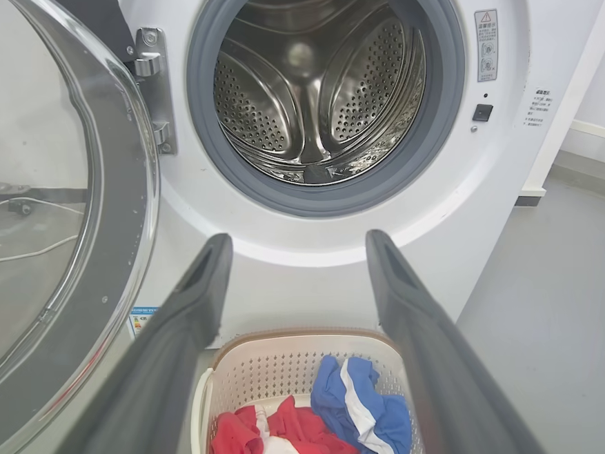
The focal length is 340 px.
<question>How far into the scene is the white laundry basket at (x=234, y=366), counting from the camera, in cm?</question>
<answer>52 cm</answer>
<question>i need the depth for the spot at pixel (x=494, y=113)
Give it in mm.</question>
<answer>440 mm</answer>
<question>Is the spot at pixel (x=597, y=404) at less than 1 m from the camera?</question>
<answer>Yes</answer>
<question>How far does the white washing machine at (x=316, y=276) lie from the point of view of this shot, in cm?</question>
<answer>55 cm</answer>
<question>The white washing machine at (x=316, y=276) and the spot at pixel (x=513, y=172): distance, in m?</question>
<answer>0.33 m</answer>
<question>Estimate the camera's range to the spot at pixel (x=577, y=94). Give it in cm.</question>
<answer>106 cm</answer>
